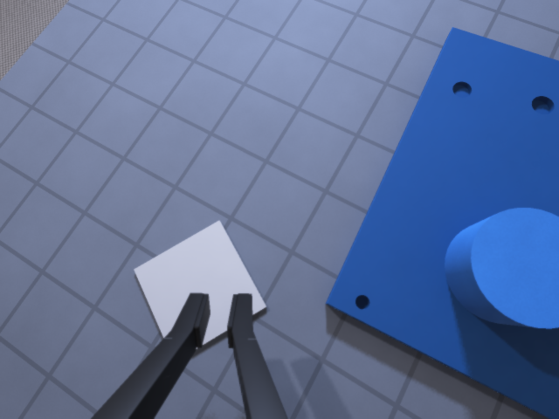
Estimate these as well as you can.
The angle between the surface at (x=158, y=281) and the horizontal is 0°.
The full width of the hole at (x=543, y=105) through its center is 1.2 centimeters.
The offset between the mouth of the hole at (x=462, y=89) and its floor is 0.3 centimeters.
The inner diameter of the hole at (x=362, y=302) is 0.7 centimeters.
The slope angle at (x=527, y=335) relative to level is 0°.
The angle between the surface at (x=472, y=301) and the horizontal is 90°.
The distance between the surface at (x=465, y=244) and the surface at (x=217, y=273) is 12.4 centimeters.
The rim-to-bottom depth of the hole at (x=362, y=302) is 0.6 centimeters.
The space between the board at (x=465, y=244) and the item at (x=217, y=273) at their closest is 3.1 centimeters.
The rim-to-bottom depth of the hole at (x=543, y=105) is 0.4 centimeters.
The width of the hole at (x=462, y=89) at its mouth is 1.1 centimeters.
